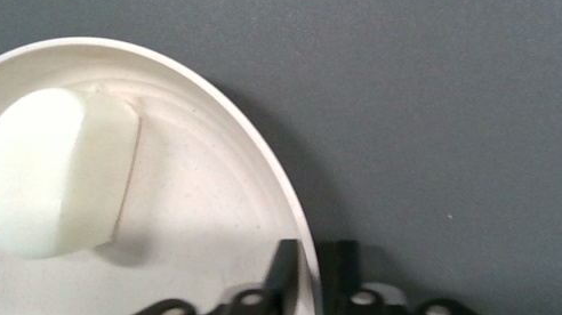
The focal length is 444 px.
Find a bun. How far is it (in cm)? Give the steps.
Position in the image: (50, 173)
Edges: (34, 258), (71, 89)
Apparent size = sqrt((71 - 34)**2 + (258 - 89)**2) = 173 px
Actual size ~ 5.9 cm
Depth = focal length * actual size / apparent size = 444 * 5.9 / 173 = 15.1 cm
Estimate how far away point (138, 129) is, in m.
0.18
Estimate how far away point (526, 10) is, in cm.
16.0
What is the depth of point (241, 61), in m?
0.18
